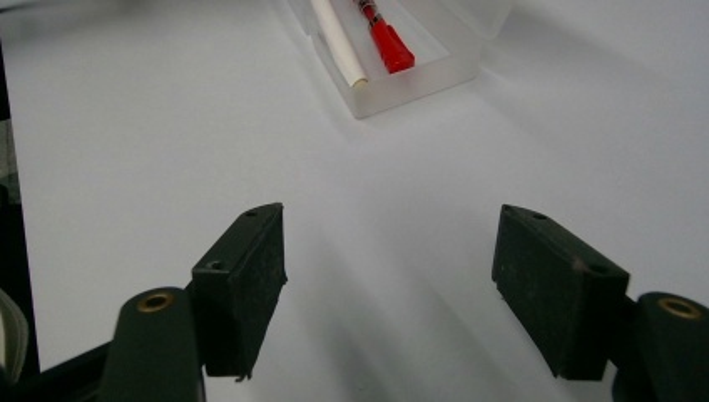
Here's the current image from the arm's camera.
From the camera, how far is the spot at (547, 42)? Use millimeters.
It's 198 millimeters away.

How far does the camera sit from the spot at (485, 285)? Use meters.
0.12 meters, roughly.

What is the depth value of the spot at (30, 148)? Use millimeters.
About 208 millimeters from the camera.

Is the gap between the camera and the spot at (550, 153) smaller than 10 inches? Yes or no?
Yes.

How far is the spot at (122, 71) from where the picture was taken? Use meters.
Depth: 0.24 meters.

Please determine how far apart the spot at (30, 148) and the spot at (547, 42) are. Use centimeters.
I get 30 centimeters.

